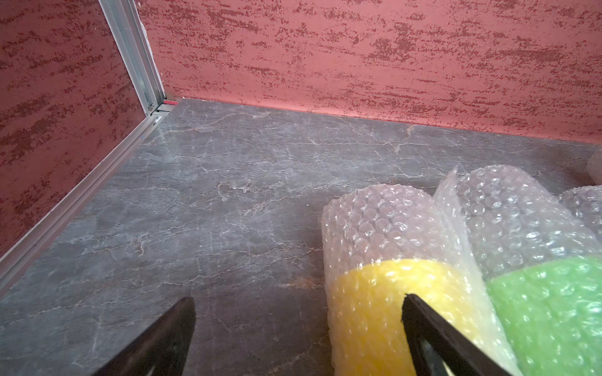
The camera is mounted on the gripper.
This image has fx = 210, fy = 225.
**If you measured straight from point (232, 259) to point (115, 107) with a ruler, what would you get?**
34.0 cm

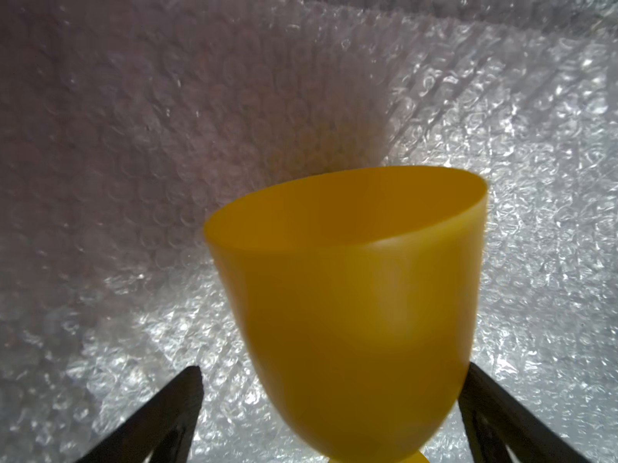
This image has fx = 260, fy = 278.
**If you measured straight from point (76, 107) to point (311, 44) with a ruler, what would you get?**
9.6 cm

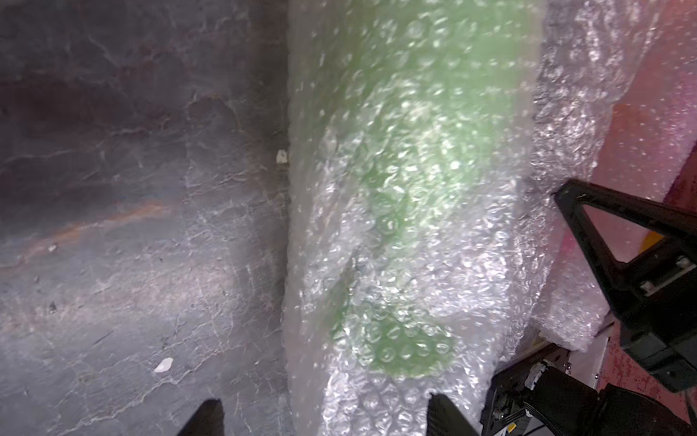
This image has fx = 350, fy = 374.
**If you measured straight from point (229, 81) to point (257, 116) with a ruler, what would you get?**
2.0 cm

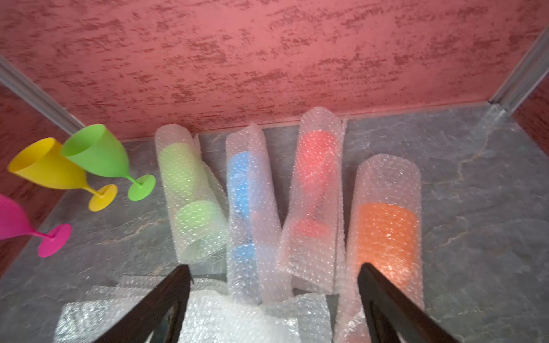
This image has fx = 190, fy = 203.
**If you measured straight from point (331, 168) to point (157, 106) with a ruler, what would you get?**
51.1 cm

